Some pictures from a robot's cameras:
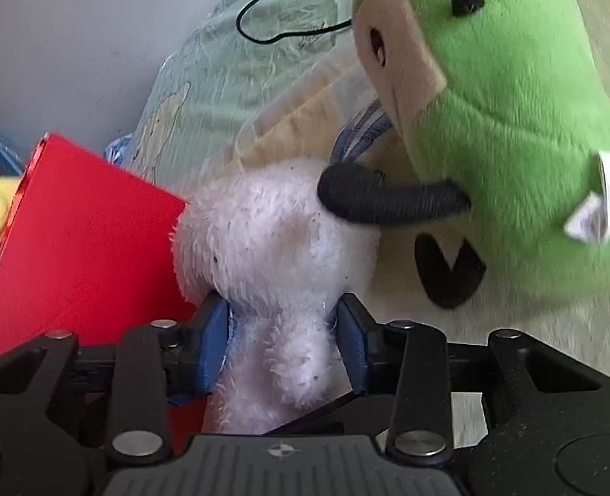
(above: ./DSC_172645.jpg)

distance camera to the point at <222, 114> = 39.9 cm
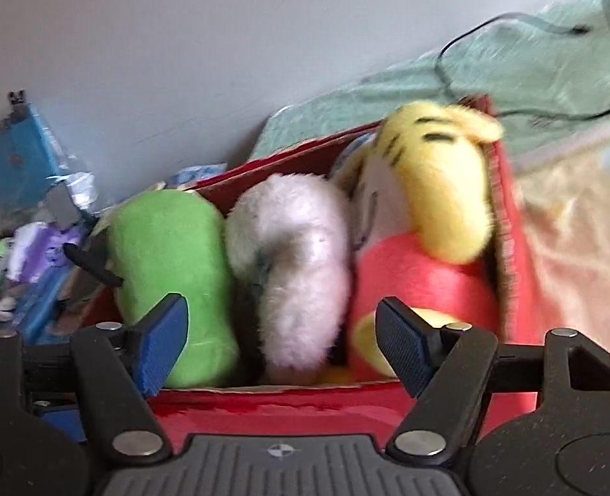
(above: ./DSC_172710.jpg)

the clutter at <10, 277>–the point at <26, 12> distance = 48.6 cm
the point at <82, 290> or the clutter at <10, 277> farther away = the clutter at <10, 277>
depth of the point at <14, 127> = 83.5 cm
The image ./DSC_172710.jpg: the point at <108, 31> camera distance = 70.8 cm
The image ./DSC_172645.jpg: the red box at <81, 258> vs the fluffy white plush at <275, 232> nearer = the fluffy white plush
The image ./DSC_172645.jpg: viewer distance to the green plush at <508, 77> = 9.7 cm
